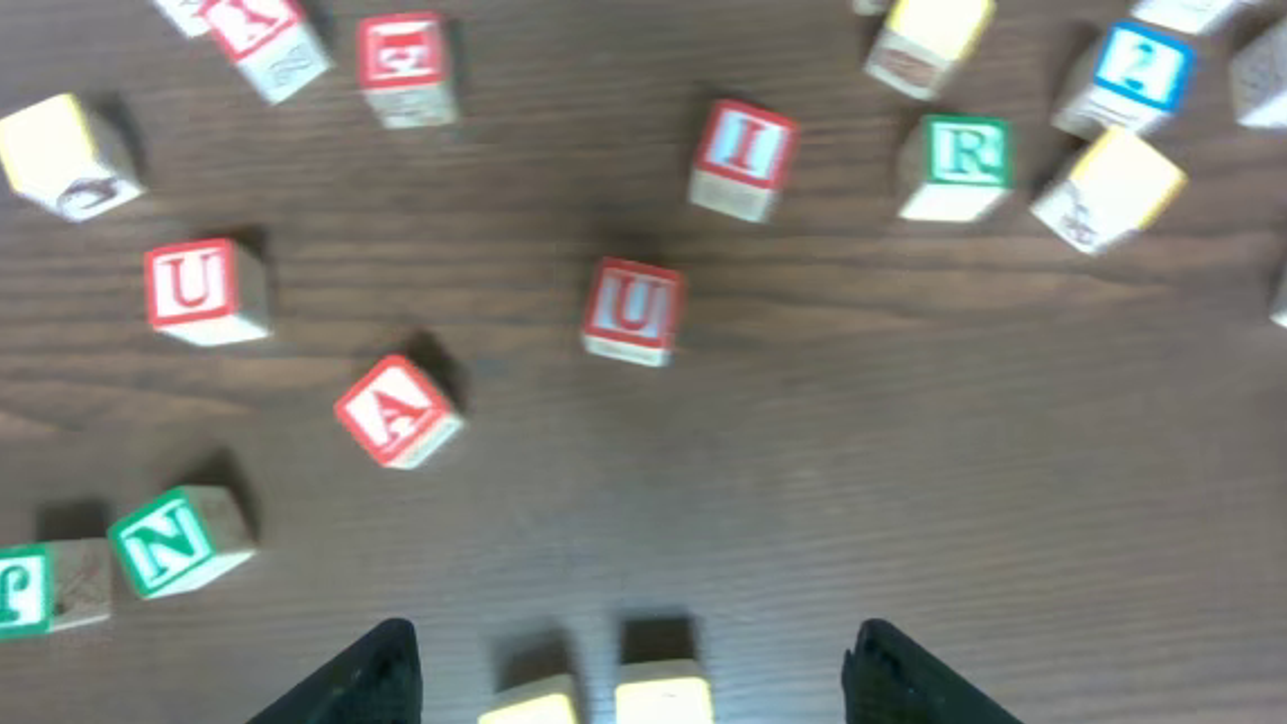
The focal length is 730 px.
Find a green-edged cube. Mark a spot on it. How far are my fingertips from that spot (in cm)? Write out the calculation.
Where the fingertips would meet: pixel (618, 665), depth ≈ 9.5 cm
Green-edged cube: pixel (952, 172), depth ≈ 26.8 cm
Ahead = object depth - fingertip depth = 26.8 - 9.5 = 17.3 cm
Right of the fingertips ≈ 12.2 cm
Down from the fingertips ≈ -12.0 cm
Total distance = √(ahead² + right² + down²) = √(17.3² + 12.2² + (-12.0)²) = 24.3 cm
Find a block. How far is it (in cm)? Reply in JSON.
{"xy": [64, 154], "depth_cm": 26.9}
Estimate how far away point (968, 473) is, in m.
0.283
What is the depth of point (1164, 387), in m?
0.287
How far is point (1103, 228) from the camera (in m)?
0.277
